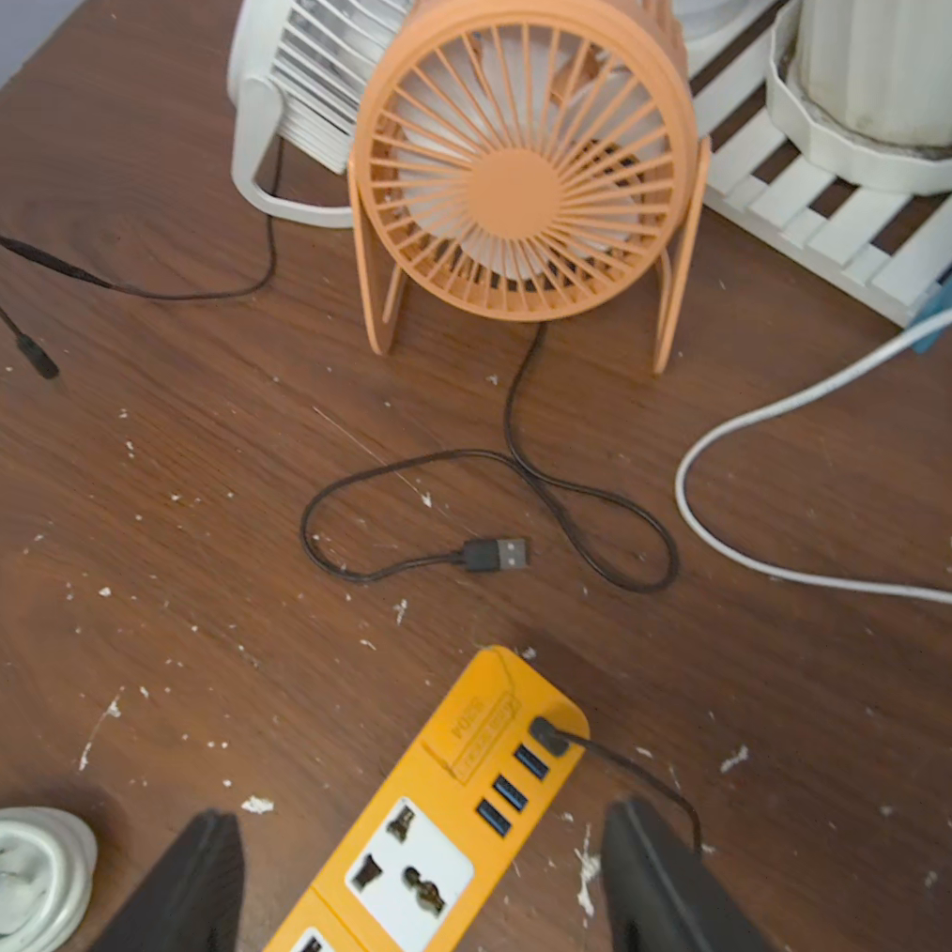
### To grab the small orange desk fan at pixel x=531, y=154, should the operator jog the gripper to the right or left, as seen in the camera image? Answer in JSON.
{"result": "right"}

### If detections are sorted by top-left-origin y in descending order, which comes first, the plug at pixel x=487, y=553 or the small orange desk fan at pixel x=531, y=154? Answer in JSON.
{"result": "the plug"}

